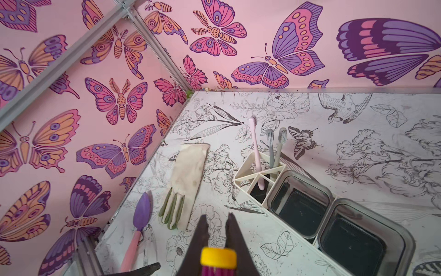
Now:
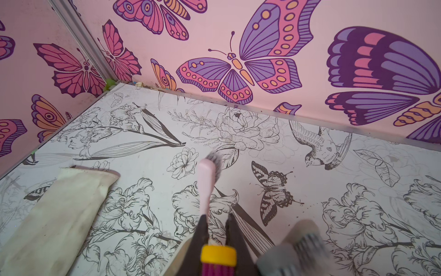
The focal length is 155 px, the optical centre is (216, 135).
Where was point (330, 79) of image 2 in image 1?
[345, 57]
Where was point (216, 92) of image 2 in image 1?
[261, 83]
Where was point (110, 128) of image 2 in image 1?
[197, 121]
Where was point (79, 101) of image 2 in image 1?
[174, 108]
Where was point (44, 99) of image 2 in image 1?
[161, 111]
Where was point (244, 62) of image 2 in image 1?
[278, 59]
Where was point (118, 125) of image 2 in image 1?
[201, 118]
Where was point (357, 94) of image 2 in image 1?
[372, 62]
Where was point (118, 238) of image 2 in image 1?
[217, 173]
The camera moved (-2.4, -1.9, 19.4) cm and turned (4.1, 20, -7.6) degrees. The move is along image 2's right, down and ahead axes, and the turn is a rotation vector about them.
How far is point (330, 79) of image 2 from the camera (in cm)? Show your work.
In image 1: (345, 57)
Lens distortion: small, but non-square pixels can throw off triangulation
Depth ≈ 28.3 cm
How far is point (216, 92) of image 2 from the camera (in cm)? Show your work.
In image 1: (261, 83)
Lens distortion: small
Corrected for the turn = (261, 83) rotated by (-4.1, -20, 7.6) degrees = (211, 100)
Disparity in y = 100 − 92 = 8 px, too small to triangulate
Depth ≈ 41.3 cm
